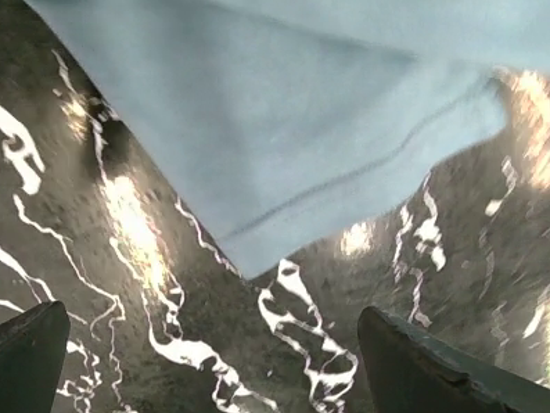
Q1. Out of the spot at [191, 172] and the spot at [380, 283], which one is the farther away?
A1. The spot at [380, 283].

Q2. Let me know the depth of the spot at [291, 365].
A2. 27.1 cm.

Q3. Between the spot at [191, 172] and the spot at [291, 365], what's the distance?
A3. 11.4 cm.

Q4. Next: the spot at [509, 56] or the spot at [358, 286], which is closer to the camera?
A4. The spot at [509, 56].

